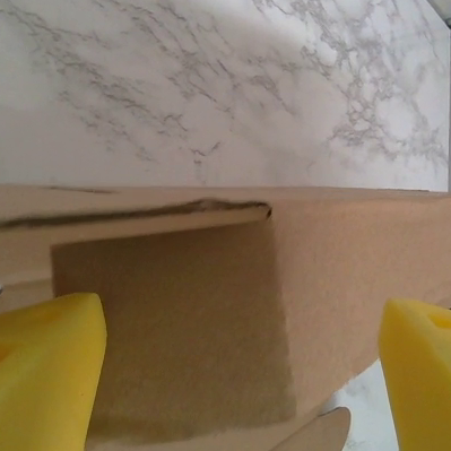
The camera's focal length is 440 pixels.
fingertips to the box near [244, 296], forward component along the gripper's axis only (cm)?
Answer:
1 cm
